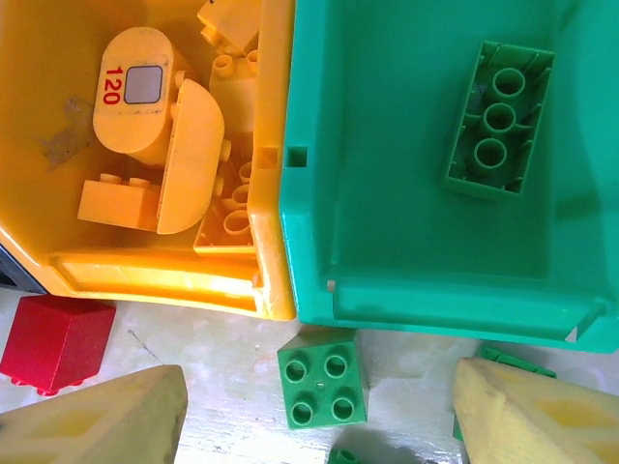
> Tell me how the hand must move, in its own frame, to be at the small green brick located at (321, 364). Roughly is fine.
It's 2 millimetres to the right, 38 millimetres down and 44 millimetres forward.
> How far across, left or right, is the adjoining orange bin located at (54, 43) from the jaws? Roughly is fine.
I'd say 113 millimetres to the left.
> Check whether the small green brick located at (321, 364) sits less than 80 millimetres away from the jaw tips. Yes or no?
yes
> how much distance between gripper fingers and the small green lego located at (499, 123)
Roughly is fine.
138 millimetres in a straight line.
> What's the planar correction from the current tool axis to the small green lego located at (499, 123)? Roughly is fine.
To center the small green lego located at (499, 123) on the tool axis, the gripper moves 81 millimetres to the right and 47 millimetres up.
